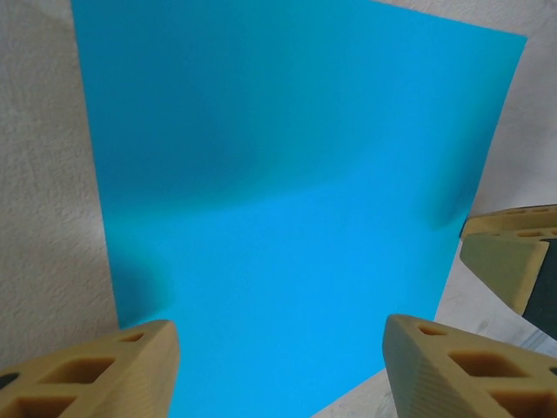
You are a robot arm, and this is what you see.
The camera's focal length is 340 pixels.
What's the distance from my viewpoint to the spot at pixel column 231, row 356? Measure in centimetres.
Estimated at 12.9 centimetres.

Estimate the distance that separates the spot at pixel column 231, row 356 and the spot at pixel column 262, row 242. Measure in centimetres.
Around 4.8 centimetres.

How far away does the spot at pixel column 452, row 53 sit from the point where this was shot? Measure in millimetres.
Close to 137 millimetres.

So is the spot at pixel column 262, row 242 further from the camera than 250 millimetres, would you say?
no

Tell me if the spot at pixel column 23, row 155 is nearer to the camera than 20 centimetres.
yes

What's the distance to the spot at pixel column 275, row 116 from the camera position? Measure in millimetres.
Maybe 100 millimetres.

